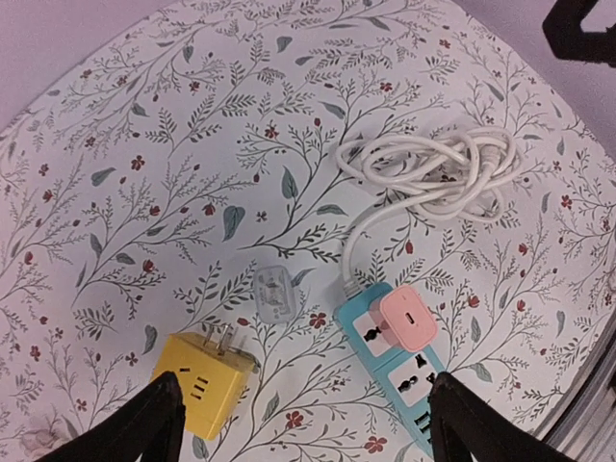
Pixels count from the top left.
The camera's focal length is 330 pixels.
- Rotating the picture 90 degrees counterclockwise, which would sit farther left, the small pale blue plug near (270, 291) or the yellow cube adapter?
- the small pale blue plug
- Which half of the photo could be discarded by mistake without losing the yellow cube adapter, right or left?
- right
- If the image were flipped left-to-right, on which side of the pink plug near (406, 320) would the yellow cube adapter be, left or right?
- right
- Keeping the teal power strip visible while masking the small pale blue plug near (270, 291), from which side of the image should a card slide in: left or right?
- left
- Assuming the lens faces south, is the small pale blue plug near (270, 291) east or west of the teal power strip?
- east
